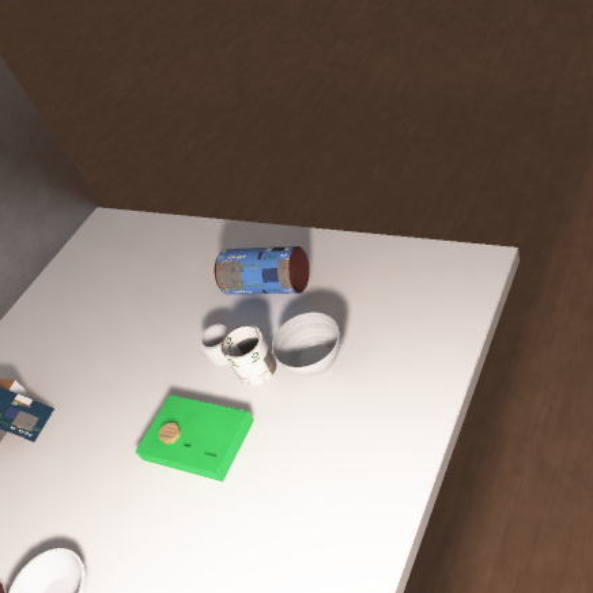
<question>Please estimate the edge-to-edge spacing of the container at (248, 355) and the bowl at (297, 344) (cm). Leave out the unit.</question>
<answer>1.0</answer>
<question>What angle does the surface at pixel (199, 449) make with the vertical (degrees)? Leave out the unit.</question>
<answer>89</answer>
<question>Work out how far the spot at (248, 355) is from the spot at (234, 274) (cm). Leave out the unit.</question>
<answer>16.0</answer>
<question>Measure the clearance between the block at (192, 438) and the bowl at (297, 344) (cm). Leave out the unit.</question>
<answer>6.8</answer>
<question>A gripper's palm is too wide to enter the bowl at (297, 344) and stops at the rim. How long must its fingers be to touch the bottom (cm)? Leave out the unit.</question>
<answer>4.3</answer>
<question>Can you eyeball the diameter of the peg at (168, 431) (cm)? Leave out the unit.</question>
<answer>2.6</answer>
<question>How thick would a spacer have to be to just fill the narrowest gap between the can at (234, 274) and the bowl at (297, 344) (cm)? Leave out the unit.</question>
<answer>6.9</answer>
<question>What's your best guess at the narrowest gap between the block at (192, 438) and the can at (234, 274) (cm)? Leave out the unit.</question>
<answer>17.4</answer>
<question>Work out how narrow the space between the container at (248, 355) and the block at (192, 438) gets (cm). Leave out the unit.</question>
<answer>4.7</answer>
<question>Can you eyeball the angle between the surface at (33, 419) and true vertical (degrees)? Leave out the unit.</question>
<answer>57</answer>
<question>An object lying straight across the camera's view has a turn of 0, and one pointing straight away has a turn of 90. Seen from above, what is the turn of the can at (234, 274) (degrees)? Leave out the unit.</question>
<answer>16</answer>
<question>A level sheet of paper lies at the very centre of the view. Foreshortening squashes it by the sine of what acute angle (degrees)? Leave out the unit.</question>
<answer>43</answer>
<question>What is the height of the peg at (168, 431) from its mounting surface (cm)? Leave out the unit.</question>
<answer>0.7</answer>
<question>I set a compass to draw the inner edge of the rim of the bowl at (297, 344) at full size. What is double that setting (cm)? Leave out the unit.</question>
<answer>8.5</answer>
